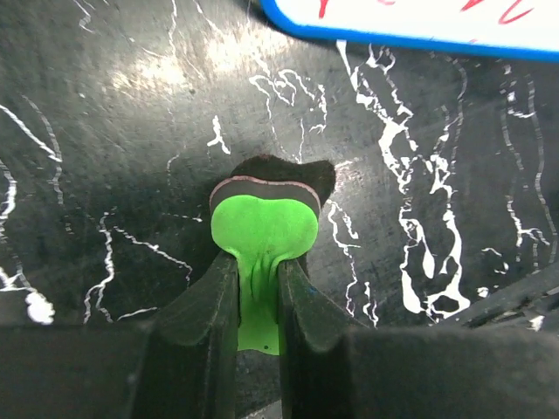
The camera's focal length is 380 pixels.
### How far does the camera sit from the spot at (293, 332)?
7.0 cm.

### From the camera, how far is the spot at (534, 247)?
22.2 cm.

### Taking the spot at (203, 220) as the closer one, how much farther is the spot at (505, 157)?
4.3 cm.

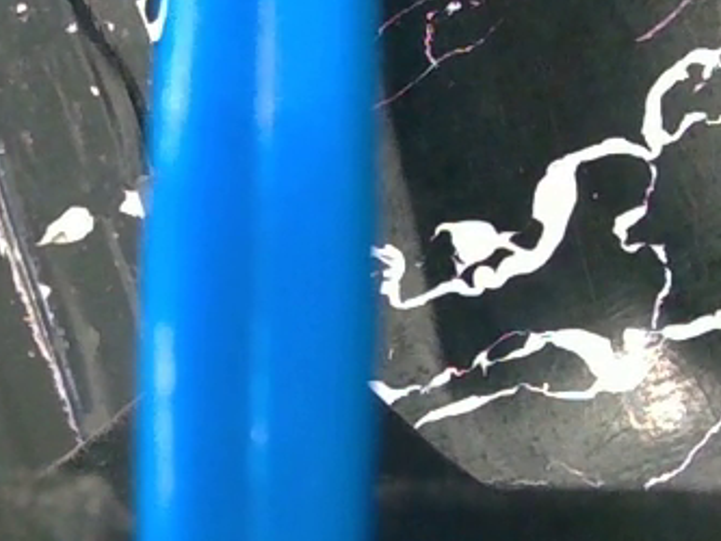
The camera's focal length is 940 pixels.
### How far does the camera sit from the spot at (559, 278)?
26.8 cm.

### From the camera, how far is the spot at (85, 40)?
34.4 cm.

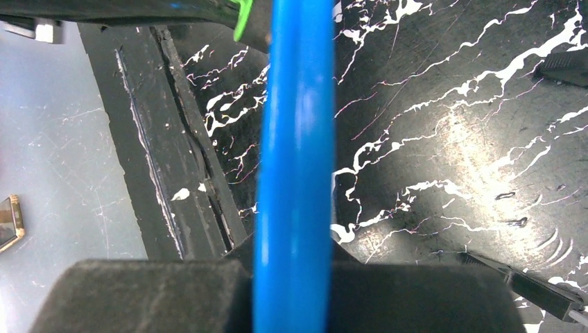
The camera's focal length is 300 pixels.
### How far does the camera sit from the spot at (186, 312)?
3.1 cm.

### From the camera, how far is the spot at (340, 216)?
28.1 cm.

